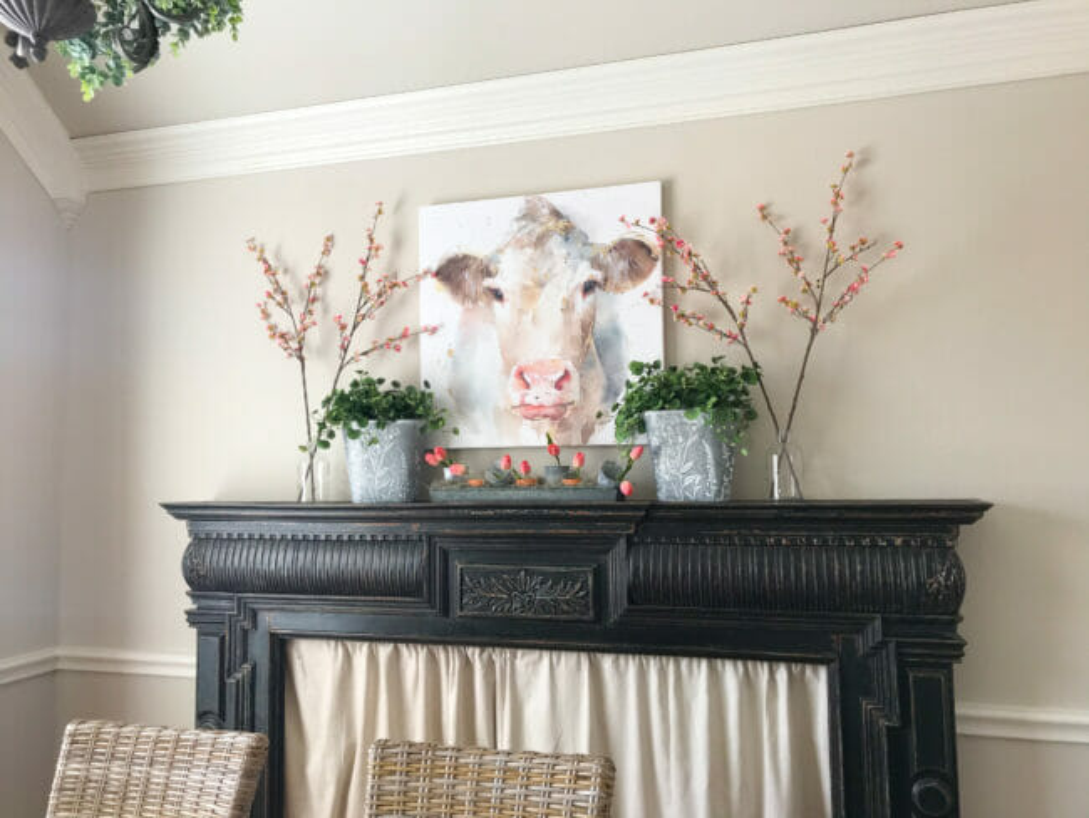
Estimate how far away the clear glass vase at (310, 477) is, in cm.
296.9
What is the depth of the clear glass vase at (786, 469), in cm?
254.3
